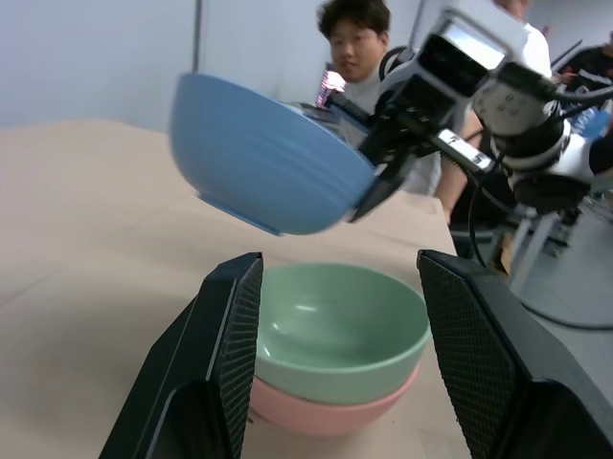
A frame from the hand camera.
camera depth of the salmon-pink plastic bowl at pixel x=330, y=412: 19.6 centimeters
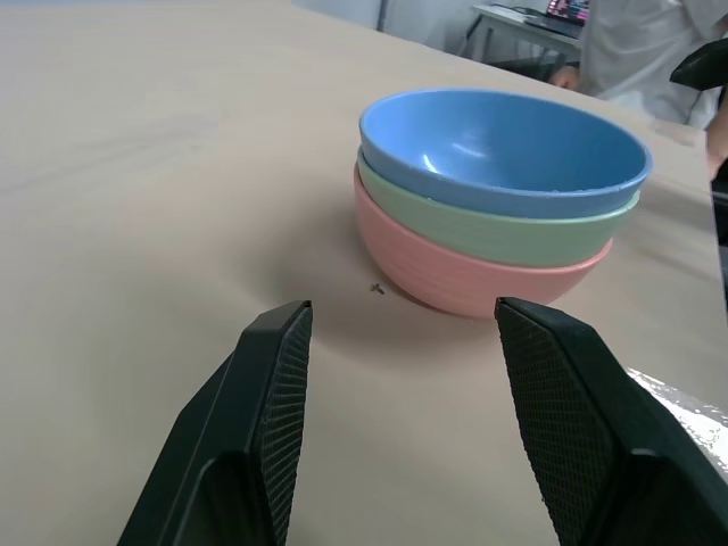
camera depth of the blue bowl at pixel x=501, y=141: 27.2 centimeters
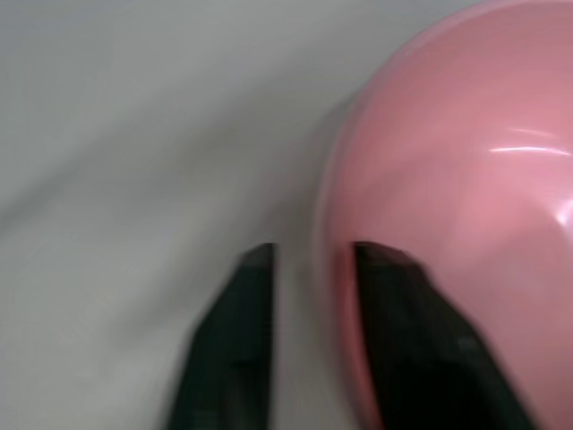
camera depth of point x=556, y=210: 12.6 centimeters
